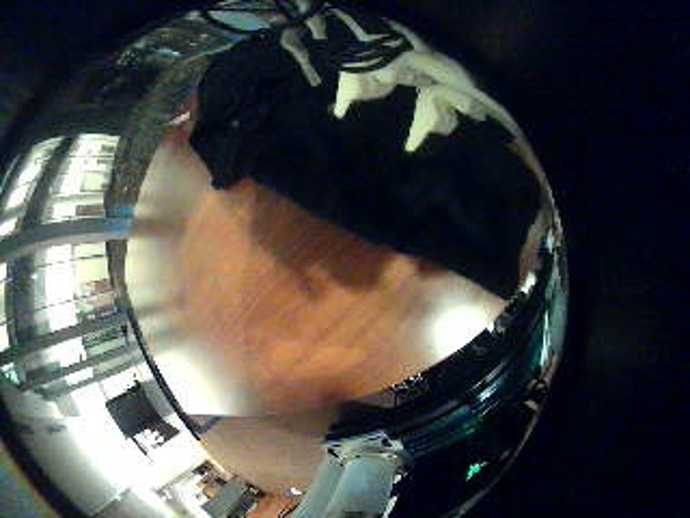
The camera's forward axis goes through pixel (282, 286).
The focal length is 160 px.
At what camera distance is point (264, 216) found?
0.474 ft

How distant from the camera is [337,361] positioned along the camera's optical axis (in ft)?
0.43

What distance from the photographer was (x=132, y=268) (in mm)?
410

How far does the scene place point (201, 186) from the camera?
182 millimetres

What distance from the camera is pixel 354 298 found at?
11.8cm

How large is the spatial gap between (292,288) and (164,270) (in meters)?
0.26

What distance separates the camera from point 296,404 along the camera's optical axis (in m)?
0.17

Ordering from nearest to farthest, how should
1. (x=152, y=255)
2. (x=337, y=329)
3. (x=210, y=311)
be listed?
(x=337, y=329), (x=210, y=311), (x=152, y=255)

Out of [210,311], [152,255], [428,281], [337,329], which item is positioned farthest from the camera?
[152,255]

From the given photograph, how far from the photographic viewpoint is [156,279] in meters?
0.30

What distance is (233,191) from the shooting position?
157mm

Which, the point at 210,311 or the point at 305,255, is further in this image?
the point at 210,311

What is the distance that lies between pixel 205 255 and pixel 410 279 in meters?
0.22

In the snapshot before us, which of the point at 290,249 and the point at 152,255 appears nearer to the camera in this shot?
the point at 290,249

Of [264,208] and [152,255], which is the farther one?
[152,255]

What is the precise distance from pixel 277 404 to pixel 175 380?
0.37 meters

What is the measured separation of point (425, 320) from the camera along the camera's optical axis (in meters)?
0.09

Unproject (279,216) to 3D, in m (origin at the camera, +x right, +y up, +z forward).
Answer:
(-0.001, 0.063, 0.137)

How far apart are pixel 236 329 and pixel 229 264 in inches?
3.07

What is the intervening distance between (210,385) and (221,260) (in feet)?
0.77

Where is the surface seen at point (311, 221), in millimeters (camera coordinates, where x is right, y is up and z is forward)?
(25, 54, 124)

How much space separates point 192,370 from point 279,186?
347 mm

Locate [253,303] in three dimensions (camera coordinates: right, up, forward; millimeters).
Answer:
(-29, -17, 168)
